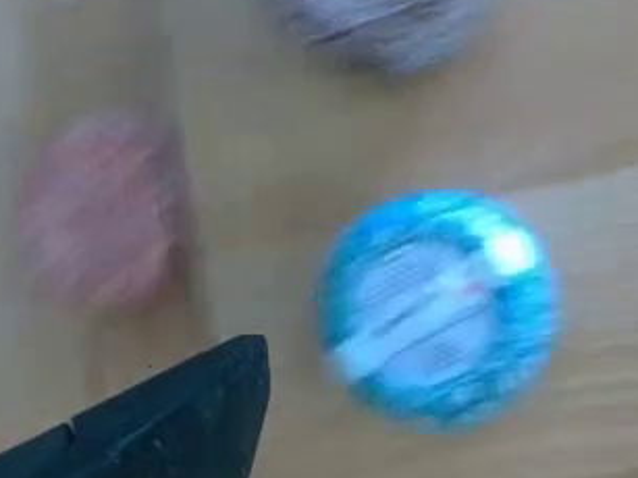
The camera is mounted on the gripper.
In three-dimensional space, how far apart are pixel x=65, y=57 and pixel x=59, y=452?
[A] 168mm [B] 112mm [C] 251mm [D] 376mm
C
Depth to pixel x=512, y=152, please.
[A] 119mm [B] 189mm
B
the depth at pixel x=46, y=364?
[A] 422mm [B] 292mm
B
